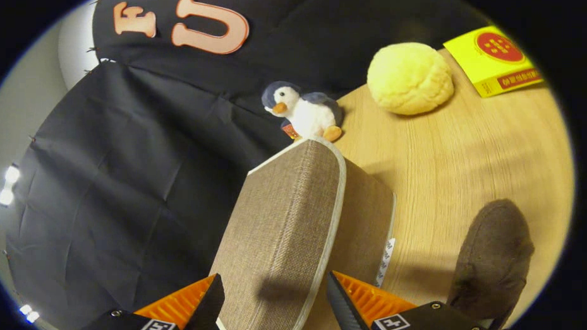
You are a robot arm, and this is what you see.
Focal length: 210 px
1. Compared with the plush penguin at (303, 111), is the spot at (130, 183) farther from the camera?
Yes
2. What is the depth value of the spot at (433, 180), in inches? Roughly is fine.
It's 10 inches away.
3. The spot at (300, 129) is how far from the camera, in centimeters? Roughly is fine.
About 55 centimeters.
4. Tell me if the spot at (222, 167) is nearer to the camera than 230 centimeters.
Yes
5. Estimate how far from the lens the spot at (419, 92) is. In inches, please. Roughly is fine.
The spot at (419, 92) sits about 11 inches away.
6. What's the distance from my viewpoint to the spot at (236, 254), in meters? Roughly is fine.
Looks like 0.24 meters.
